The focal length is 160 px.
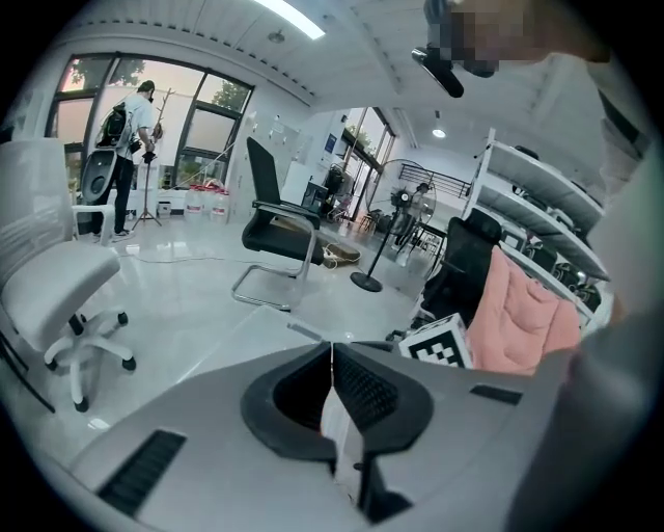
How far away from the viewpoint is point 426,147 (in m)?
5.99

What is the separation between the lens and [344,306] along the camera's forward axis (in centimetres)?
136.5

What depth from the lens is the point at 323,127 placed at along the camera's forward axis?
3204 mm

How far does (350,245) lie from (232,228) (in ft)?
6.34

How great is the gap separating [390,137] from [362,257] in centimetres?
740.3

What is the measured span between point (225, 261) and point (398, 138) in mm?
8945

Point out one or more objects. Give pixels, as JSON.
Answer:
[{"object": "pink pillow", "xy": [518, 311]}, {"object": "black chair", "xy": [275, 222]}]

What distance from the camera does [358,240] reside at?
2.84 m

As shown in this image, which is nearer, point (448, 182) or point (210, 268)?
point (210, 268)

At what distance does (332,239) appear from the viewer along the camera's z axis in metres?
2.60

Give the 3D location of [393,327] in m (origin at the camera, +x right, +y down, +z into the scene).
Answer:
(0.543, 0.556, 1.276)

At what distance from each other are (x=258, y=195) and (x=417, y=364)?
0.90m

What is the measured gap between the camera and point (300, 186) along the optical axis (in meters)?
3.14

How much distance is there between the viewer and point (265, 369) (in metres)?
0.07

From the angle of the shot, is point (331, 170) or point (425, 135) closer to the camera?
point (331, 170)

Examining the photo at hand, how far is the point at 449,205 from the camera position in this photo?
5.74 meters

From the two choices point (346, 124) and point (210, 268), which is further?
point (346, 124)

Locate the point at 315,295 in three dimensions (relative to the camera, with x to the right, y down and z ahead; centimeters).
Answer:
(-14.4, 27.6, 137.9)
